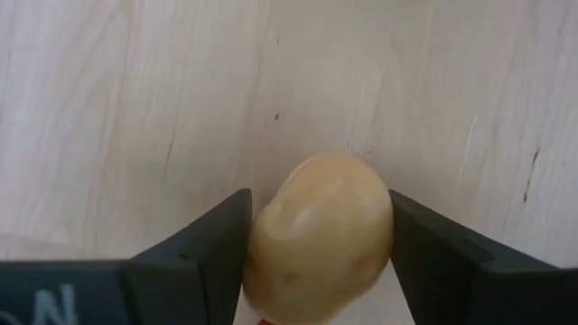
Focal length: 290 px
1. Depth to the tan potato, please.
3.2 inches
